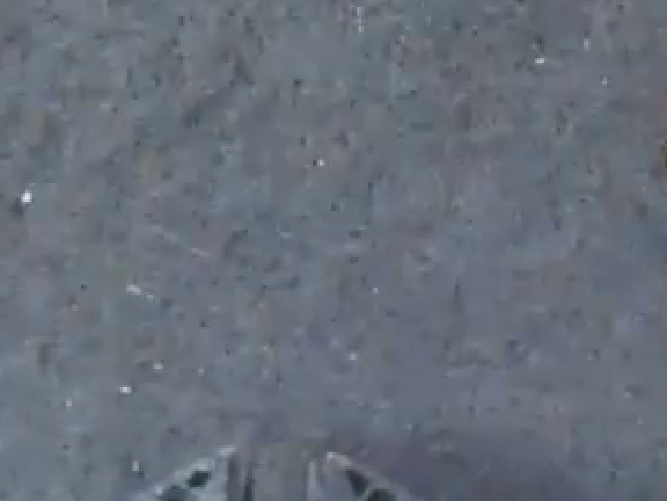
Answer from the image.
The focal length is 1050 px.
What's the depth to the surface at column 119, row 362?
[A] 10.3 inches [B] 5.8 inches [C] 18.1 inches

B

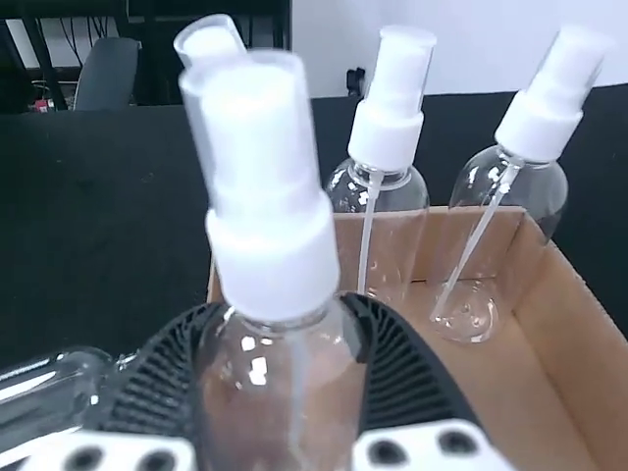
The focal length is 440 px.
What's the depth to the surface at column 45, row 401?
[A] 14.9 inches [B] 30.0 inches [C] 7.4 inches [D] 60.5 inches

C

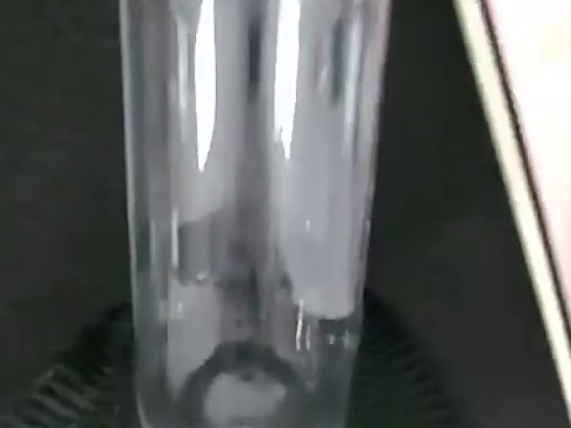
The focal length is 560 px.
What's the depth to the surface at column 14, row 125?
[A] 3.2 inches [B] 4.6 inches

B

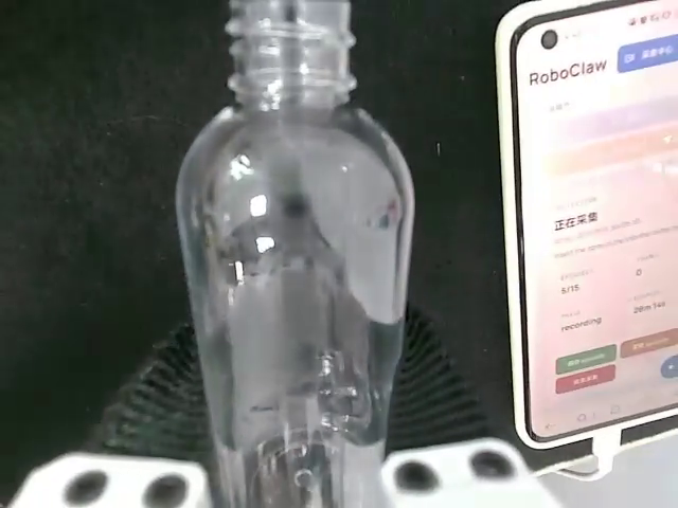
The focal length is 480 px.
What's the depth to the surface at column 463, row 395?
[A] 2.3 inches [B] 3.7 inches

B

